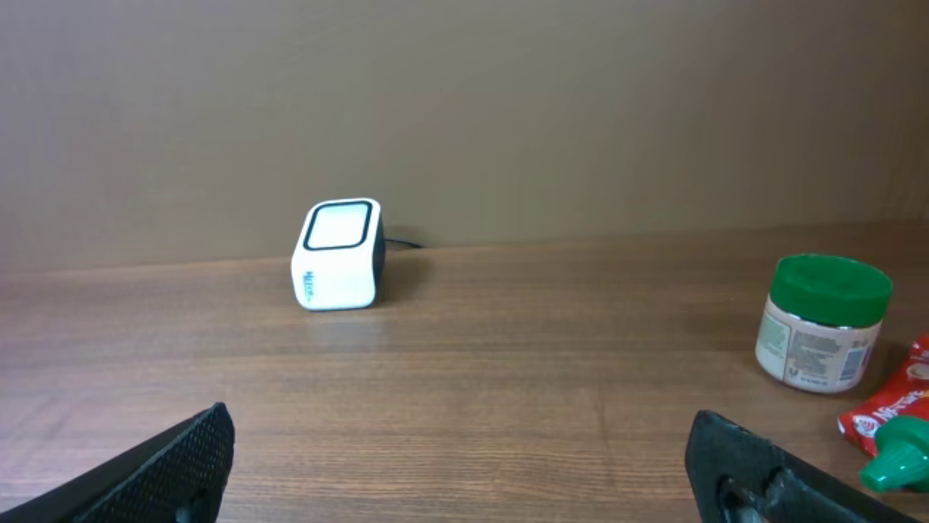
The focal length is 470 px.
Compared with the green-lidded chicken stock jar, is the white barcode scanner closer to the camera or farther from it?
farther
Quick one: in the image, is the packet down or up from the green-lidded chicken stock jar?
down
Which side is the green-lidded chicken stock jar on compared to the white barcode scanner in the image, right or left?
right
Camera-relative depth: does the packet move closer or farther to get to the white barcode scanner?
farther
To be centred horizontally in the shot, must the packet move to the right or to the left?
left
Up or down in the image: which way must the white barcode scanner move to reach the packet?
down
